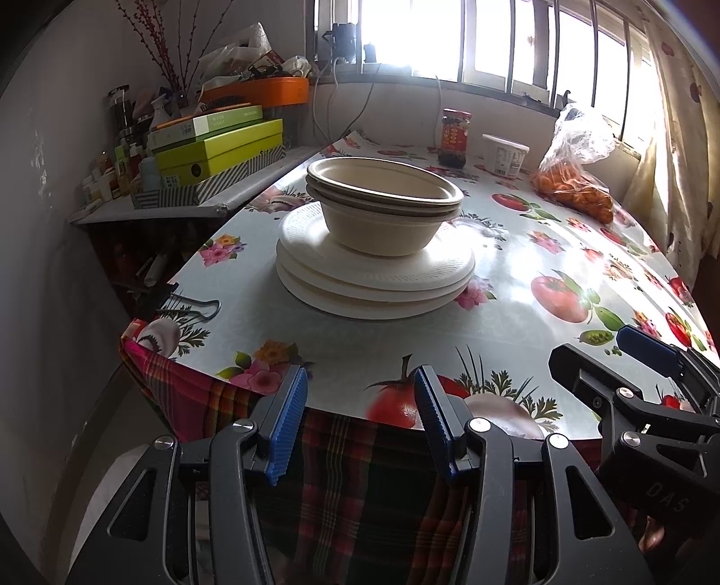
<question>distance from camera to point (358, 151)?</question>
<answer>Point (358, 151) sits about 59.9 cm away.</answer>
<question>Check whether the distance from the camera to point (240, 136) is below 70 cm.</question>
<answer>Yes</answer>
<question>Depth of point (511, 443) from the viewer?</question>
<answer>6.4 cm from the camera.</answer>
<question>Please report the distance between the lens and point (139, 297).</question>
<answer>It's 77.4 cm away.</answer>
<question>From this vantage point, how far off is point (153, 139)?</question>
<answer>It's roughly 36.4 cm from the lens.</answer>
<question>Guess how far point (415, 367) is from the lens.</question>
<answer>Estimated at 16.6 cm.</answer>
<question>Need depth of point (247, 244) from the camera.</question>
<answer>27.7 cm from the camera.</answer>
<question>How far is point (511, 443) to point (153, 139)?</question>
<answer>Around 65.5 cm, point to point.</answer>
